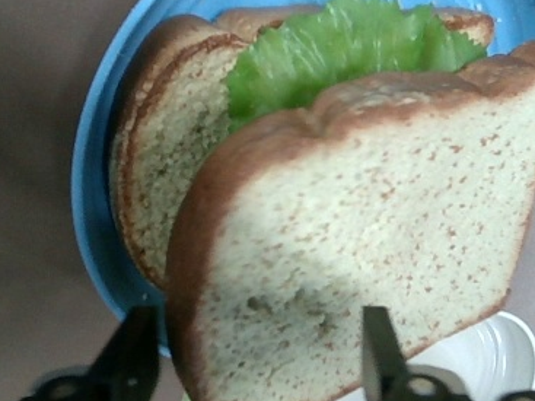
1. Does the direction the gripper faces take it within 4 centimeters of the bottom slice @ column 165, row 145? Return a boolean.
False
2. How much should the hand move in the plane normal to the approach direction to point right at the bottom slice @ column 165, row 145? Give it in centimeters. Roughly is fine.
It's 3 centimeters to the left and 5 centimeters up in the gripper's frame.
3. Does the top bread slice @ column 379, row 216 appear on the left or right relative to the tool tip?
Looks like right.
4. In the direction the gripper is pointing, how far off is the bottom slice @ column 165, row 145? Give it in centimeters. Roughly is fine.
Approx. 2 centimeters.
